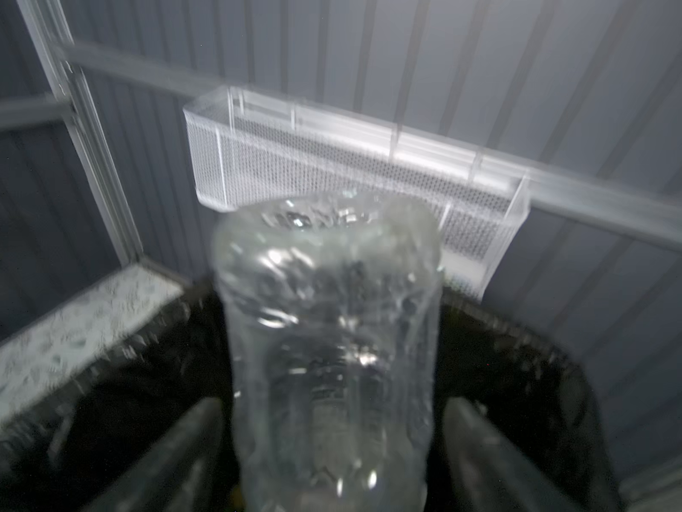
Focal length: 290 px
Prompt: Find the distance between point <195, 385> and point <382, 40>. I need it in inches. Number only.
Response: 15.1

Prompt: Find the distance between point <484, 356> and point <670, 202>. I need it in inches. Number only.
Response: 9.5

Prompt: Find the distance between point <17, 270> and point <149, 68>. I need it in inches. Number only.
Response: 19.7

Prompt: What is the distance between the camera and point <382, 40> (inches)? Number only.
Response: 12.7

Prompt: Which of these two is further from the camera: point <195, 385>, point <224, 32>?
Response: point <224, 32>

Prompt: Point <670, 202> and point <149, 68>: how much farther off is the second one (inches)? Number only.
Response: 7.0

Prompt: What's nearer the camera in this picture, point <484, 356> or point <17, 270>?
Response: point <484, 356>

